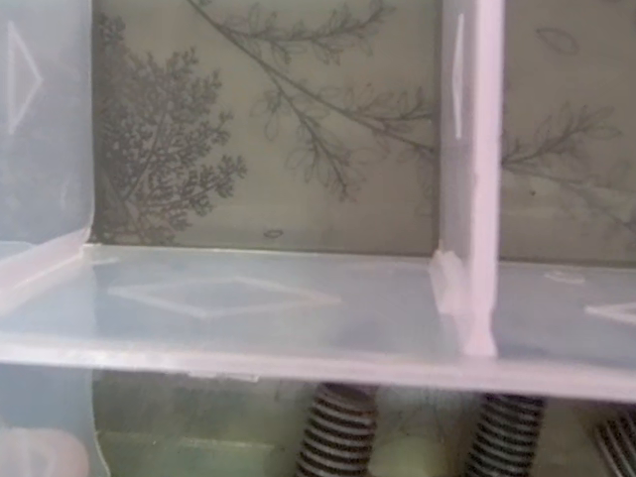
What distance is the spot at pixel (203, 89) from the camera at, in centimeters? 13.5 cm
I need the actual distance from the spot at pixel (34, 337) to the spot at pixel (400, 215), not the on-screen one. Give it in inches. 2.9 in
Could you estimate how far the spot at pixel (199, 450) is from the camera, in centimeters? 14.8 cm
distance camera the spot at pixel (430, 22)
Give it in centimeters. 12.7 cm
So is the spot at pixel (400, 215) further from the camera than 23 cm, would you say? No
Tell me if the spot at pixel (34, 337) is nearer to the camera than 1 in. No
